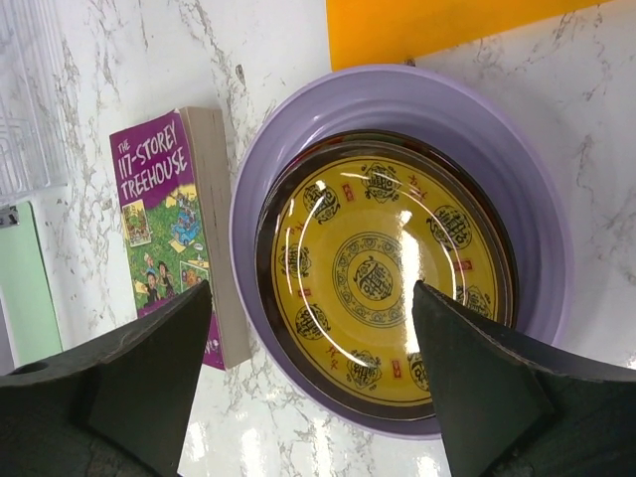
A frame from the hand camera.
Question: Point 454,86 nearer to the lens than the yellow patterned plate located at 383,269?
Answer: Yes.

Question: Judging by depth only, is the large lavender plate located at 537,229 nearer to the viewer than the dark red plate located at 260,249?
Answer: Yes.

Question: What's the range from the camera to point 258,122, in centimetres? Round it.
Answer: 27 centimetres.

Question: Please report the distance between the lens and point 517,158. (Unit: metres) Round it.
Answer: 0.16 metres.

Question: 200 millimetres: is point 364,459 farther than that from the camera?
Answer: Yes.

